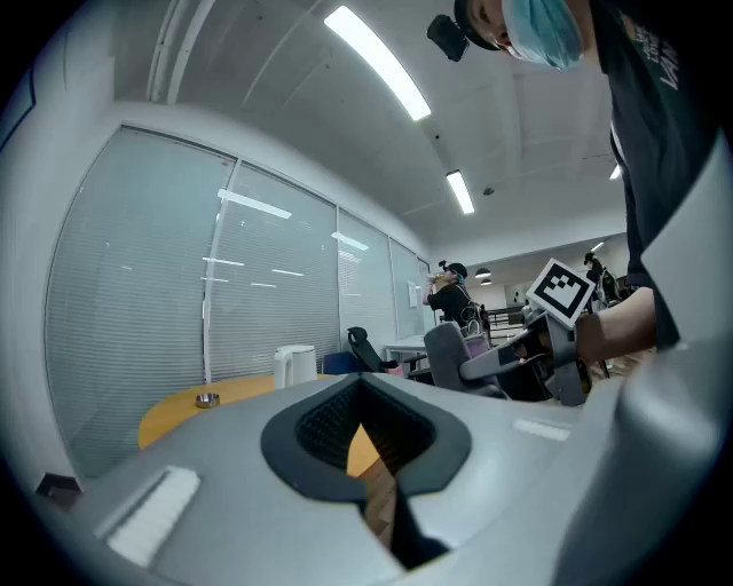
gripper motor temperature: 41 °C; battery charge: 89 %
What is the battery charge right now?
The battery charge is 89 %.
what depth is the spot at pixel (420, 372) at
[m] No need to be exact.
The camera is 1.4 m from the spot at pixel (420, 372).
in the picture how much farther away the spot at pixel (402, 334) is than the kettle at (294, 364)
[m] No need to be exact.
Looks like 2.1 m.
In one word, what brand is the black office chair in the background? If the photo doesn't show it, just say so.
Unknown
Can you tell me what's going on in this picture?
A fisheye view over a grey gripper shows an office-like room with glass partitions and blinds, a table with a white kettle, and people wearing caps with head-mounted gear, one of them close by in a face mask.
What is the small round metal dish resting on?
On the yellow-orange table.
